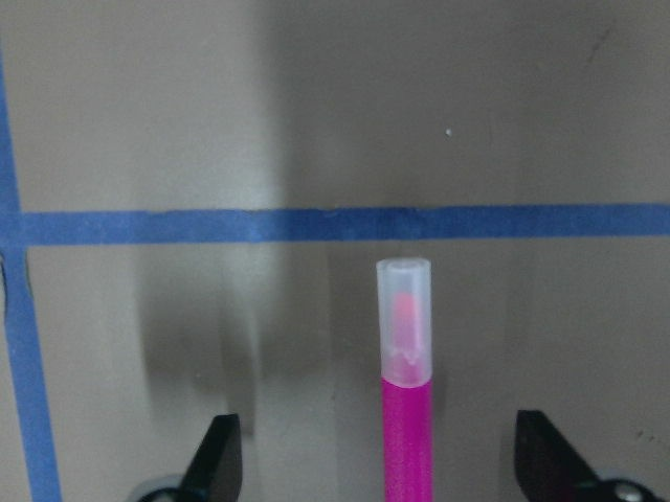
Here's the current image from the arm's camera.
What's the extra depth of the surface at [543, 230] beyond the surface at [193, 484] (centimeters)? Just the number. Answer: 3.7
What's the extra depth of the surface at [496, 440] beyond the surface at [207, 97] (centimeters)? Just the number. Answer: 2.6
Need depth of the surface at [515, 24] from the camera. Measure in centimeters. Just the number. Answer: 13.6
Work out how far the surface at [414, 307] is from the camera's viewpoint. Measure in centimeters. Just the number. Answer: 14.1
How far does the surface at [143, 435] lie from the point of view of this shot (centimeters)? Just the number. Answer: 15.7
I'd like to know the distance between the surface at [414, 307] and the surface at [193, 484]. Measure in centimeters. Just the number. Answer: 7.3
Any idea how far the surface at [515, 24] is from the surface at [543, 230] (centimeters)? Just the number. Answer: 6.0
